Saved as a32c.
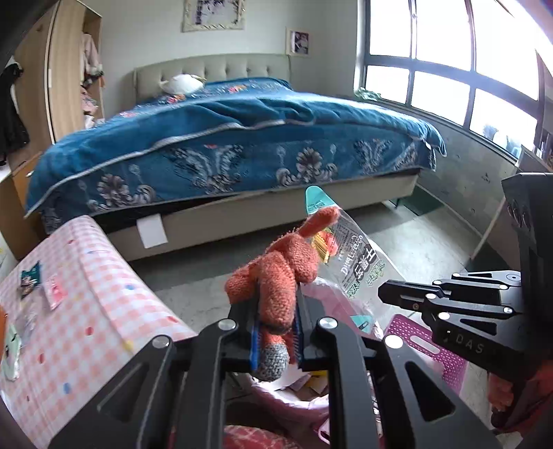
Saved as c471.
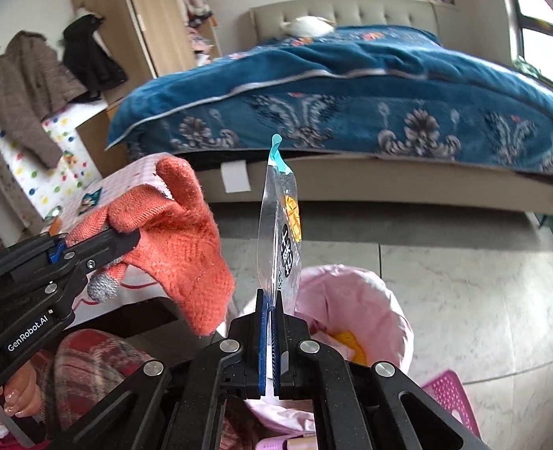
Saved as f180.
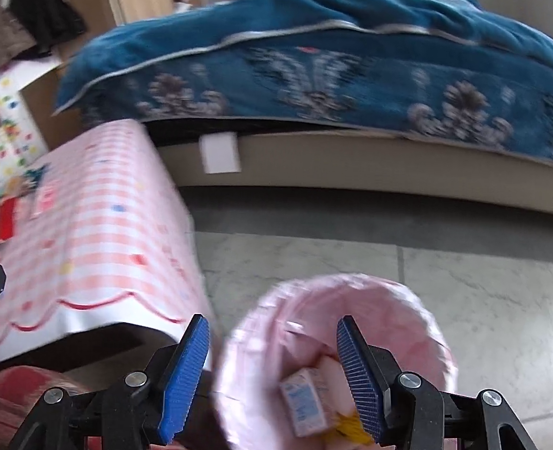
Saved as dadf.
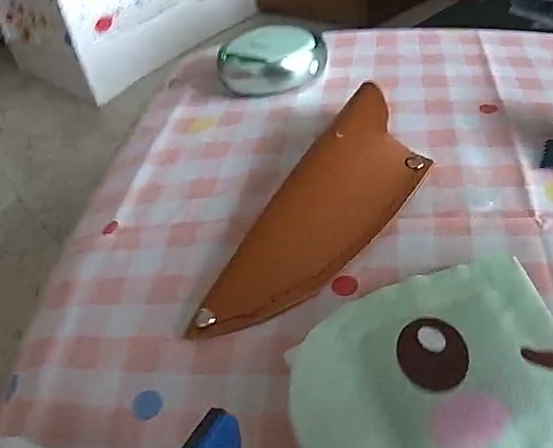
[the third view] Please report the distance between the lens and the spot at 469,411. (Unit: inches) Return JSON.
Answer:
{"result_in": 2.3}
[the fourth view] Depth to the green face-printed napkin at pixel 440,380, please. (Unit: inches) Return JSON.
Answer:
{"result_in": 5.2}
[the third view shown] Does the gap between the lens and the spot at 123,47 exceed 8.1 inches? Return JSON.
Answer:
{"result": true}
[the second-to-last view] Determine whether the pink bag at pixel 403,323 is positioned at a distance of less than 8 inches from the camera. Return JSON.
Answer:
{"result": false}
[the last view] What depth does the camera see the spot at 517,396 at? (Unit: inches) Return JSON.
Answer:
{"result_in": 4.7}
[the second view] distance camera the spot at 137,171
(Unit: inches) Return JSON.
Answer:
{"result_in": 19.9}
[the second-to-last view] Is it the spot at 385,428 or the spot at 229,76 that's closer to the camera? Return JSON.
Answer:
{"result": "spot at 385,428"}
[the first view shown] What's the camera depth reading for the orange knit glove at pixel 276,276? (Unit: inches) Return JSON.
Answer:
{"result_in": 3.5}
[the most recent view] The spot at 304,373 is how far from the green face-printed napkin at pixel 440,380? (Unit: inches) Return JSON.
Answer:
{"result_in": 1.8}
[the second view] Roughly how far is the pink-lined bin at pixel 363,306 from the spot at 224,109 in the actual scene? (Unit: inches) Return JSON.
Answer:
{"result_in": 21.2}
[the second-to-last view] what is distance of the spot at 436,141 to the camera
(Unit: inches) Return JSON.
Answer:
{"result_in": 20.3}
